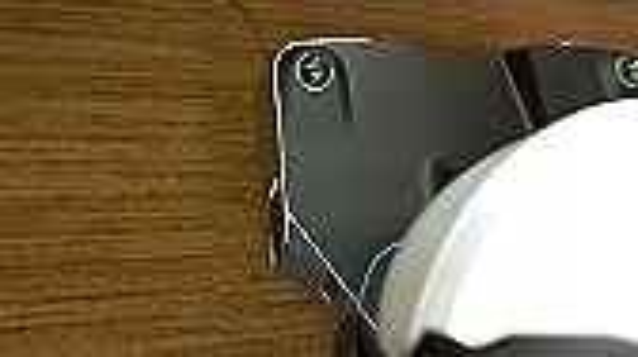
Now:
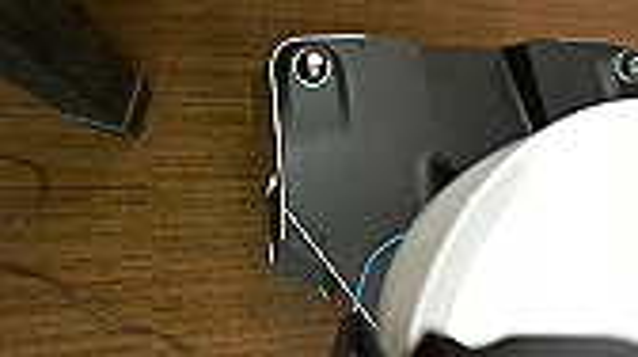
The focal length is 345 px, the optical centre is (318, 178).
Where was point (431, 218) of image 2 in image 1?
on the gripper
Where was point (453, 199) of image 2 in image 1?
on the gripper
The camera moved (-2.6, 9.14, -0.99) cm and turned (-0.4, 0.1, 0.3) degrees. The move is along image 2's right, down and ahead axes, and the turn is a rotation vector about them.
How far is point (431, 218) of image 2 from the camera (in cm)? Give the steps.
Match in image 1: it moves with the camera, so can't triangulate
Estimated depth ~ 13.5 cm
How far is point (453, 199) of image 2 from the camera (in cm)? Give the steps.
Match in image 1: it moves with the camera, so can't triangulate
Estimated depth ~ 13.0 cm
